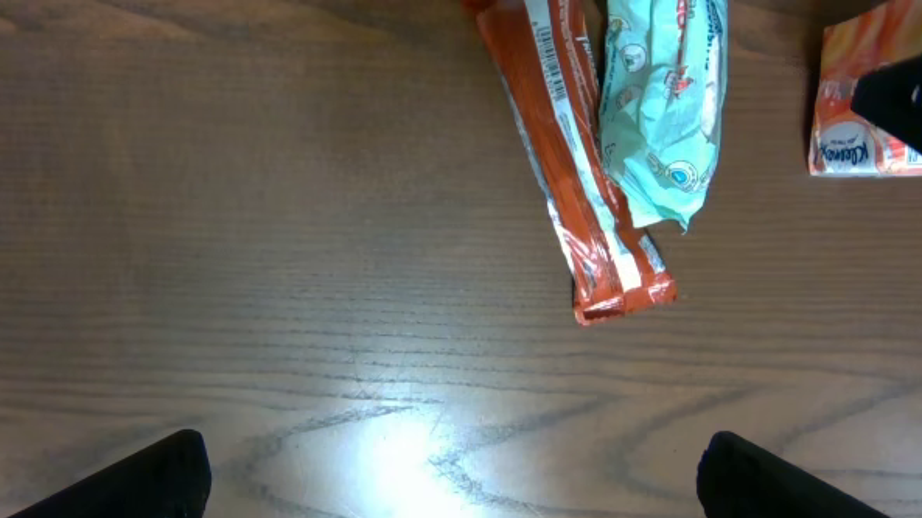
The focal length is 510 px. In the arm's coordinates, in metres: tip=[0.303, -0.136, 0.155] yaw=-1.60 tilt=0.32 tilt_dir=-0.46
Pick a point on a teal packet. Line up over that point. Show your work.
Teal packet: pixel (667, 33)
Where the gripper would land: (406, 292)
Gap right in the image ~ 0.106 m
Gap up in the image ~ 0.115 m
Image right, in the arm's axes = (cos(yaw), sin(yaw)) = (cos(-1.60), sin(-1.60)) = (-0.029, -1.000)
Image up, in the arm's axes = (-sin(yaw), cos(yaw)) = (1.000, -0.029)
Move = gap right * image right + gap up * image up = 0.106 * (-0.029, -1.000) + 0.115 * (1.000, -0.029) = (0.112, -0.109) m
Goal = tip + move = (0.303, -0.136) + (0.112, -0.109) = (0.415, -0.245) m
Length of the move = sqrt(0.112**2 + (-0.109)**2) = 0.156 m
Lined up already (within 0.02 m)? 0.156 >= 0.02, so no
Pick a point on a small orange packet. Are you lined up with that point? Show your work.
Small orange packet: pixel (532, 30)
Where the gripper would land: (406, 292)
Gap right in the image ~ 0.053 m
Gap up in the image ~ 0.119 m
Image right, in the arm's axes = (cos(yaw), sin(yaw)) = (cos(-1.60), sin(-1.60)) = (-0.029, -1.000)
Image up, in the arm's axes = (-sin(yaw), cos(yaw)) = (1.000, -0.029)
Move = gap right * image right + gap up * image up = 0.053 * (-0.029, -1.000) + 0.119 * (1.000, -0.029) = (0.117, -0.056) m
Goal = tip + move = (0.303, -0.136) + (0.117, -0.056) = (0.420, -0.192) m
Length of the move = sqrt(0.117**2 + (-0.056)**2) = 0.130 m
Lined up (within 0.02 m)? 0.130 >= 0.02, so no
